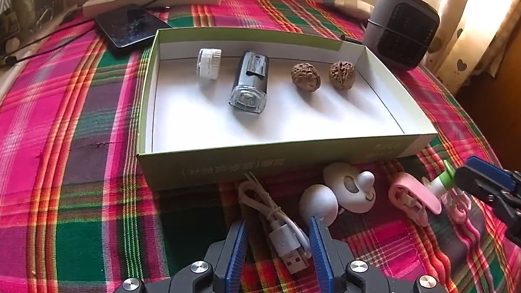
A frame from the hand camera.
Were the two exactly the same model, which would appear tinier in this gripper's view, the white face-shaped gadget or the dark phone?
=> the dark phone
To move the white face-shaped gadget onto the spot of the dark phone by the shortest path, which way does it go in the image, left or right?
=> left
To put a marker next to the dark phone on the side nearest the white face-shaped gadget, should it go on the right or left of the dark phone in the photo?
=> right
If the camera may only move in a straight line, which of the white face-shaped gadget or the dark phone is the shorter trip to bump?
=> the white face-shaped gadget
